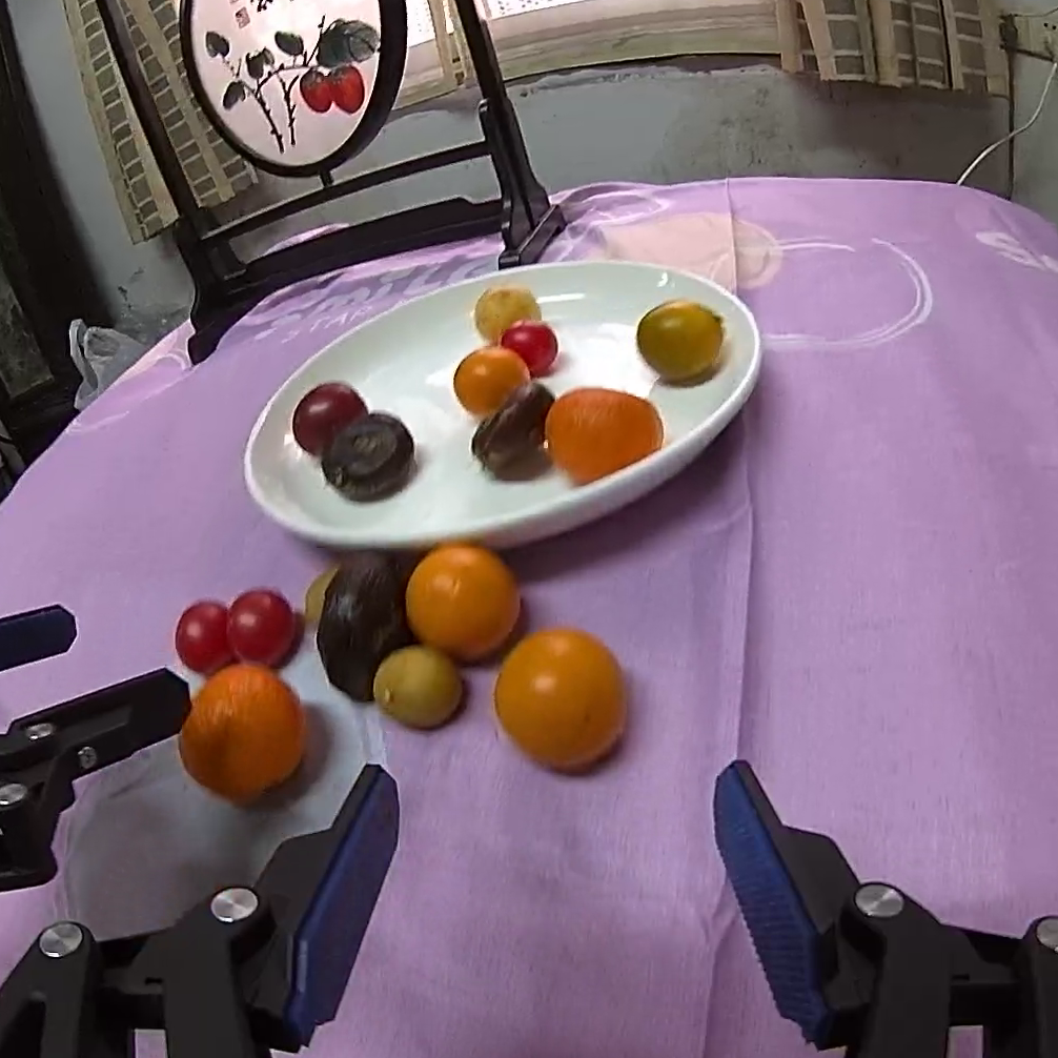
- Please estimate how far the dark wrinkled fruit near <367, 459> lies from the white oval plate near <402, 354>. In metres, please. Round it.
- 0.13 metres.
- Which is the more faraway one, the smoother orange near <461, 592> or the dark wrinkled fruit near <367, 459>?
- The dark wrinkled fruit.
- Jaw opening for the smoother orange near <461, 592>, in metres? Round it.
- 0.04 metres.
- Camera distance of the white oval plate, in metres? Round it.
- 0.37 metres.
